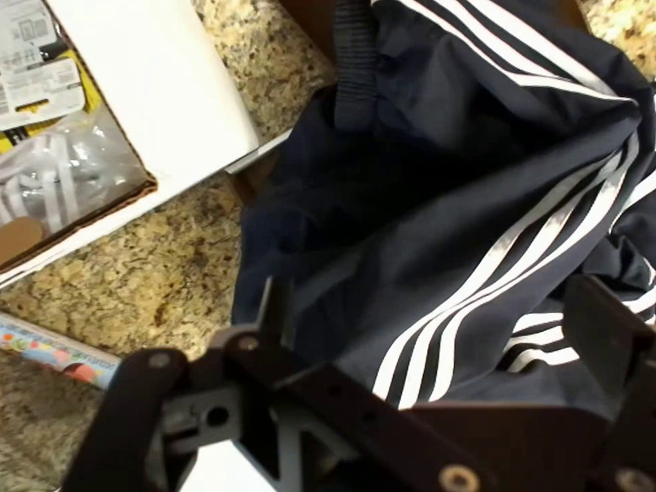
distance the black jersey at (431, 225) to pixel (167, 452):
25.7 centimetres
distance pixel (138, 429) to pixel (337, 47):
33.1 centimetres
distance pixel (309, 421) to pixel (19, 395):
57.9 centimetres
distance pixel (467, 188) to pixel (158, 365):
26.7 centimetres
